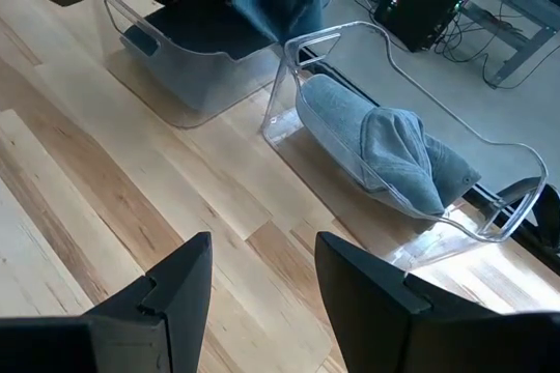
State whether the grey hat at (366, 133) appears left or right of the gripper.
Right
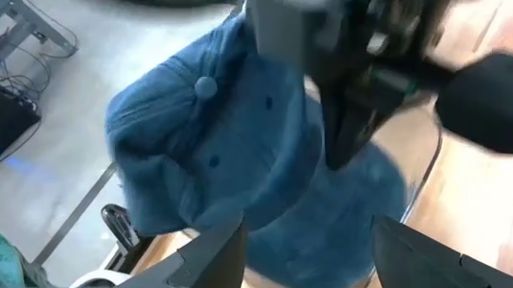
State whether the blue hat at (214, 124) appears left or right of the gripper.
Left
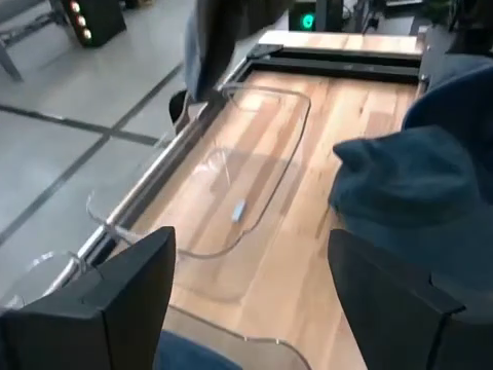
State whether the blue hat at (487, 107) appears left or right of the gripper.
Right
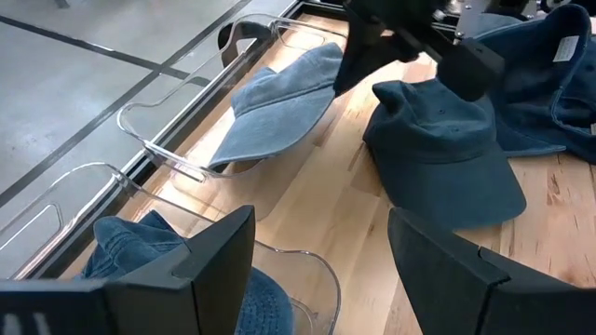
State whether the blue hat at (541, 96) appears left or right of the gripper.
Right
